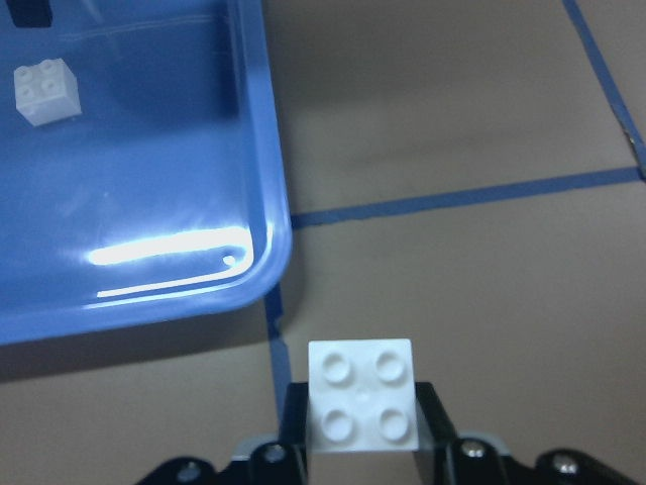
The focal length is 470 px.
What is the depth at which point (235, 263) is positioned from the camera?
27.2 centimetres

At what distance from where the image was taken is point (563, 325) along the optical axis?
255mm

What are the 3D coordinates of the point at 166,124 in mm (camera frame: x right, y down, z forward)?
(-104, -77, 308)

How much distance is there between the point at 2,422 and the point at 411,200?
0.255 metres

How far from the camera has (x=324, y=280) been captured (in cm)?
26.8

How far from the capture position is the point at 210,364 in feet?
0.828

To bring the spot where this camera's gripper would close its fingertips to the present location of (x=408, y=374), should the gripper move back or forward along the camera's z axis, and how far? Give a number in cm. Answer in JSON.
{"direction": "back", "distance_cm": 1.9}

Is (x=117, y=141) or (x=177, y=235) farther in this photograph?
(x=117, y=141)

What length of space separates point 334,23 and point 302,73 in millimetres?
49

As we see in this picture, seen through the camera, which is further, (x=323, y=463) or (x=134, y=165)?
(x=134, y=165)

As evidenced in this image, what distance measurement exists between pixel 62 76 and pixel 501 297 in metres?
0.302

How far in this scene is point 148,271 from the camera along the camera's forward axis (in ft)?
0.892

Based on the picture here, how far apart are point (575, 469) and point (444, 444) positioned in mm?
30

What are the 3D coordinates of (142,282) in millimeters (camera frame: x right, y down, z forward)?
(-105, 23, 269)

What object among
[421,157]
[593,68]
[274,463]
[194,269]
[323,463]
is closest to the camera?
[274,463]

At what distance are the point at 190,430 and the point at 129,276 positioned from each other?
9.4 cm

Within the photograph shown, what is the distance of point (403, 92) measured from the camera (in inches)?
12.35

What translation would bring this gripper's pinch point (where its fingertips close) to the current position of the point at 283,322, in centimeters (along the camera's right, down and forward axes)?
(-3.5, -1.3, 10.0)

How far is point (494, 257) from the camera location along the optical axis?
0.886ft

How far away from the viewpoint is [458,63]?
12.64 inches

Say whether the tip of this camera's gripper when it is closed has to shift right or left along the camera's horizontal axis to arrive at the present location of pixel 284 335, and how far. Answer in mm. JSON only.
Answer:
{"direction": "left", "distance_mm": 34}

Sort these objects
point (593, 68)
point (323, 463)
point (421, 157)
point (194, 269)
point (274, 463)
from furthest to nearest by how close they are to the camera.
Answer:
1. point (593, 68)
2. point (421, 157)
3. point (194, 269)
4. point (323, 463)
5. point (274, 463)

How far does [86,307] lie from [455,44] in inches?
11.25

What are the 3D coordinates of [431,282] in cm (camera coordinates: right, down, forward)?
(6.0, 2.3, 26.6)

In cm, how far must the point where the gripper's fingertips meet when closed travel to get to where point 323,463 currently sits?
9.1

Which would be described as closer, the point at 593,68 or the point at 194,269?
the point at 194,269

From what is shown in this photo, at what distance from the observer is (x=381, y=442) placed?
0.135 m
